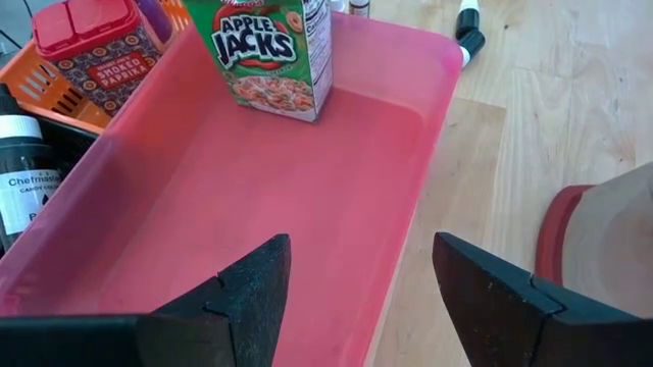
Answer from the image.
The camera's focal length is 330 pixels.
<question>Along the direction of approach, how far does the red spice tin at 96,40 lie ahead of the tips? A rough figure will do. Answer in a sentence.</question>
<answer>Only counting the approach direction, the red spice tin at 96,40 is forward of the fingertip plane by 0.13 meters.</answer>
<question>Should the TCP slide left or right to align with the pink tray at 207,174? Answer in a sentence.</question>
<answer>The pink tray at 207,174 is positioned to the gripper's left.</answer>
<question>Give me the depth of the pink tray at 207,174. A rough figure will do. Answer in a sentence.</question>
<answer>From the viewpoint of this photo, the pink tray at 207,174 is 0.25 meters away.</answer>
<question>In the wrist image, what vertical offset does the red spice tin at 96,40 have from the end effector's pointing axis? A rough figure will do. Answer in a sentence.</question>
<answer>For the arm to point straight at the red spice tin at 96,40, its up/down shift in the gripper's own frame is 0.07 meters up.</answer>
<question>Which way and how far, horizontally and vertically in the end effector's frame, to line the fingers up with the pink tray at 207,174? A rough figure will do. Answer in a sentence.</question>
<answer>To line the gripper up with the pink tray at 207,174 in its own frame, it should move 0.10 meters left and 0.02 meters down.</answer>
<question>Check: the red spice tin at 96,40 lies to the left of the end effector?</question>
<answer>Yes.</answer>
